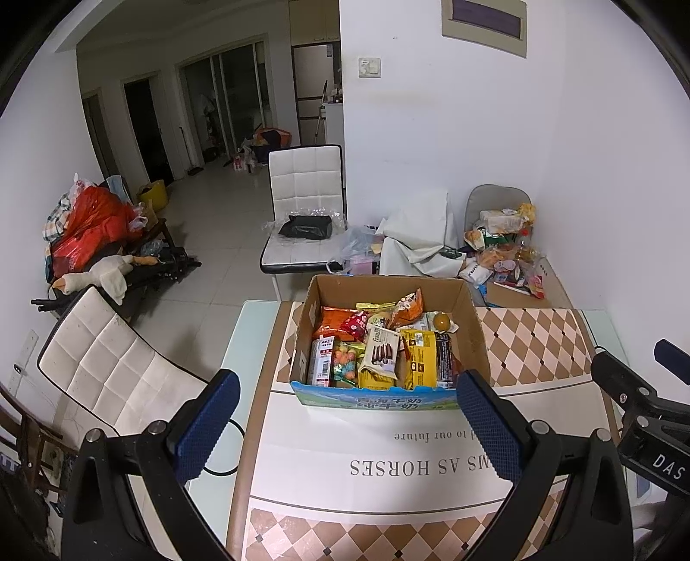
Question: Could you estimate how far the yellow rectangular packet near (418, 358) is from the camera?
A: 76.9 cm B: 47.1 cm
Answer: B: 47.1 cm

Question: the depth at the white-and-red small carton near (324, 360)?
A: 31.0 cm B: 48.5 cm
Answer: B: 48.5 cm

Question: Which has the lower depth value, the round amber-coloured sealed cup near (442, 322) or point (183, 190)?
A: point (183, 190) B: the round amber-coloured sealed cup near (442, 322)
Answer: B: the round amber-coloured sealed cup near (442, 322)

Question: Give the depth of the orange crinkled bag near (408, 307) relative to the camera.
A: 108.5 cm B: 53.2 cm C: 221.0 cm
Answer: B: 53.2 cm

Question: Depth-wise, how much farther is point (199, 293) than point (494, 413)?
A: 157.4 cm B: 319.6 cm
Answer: A: 157.4 cm

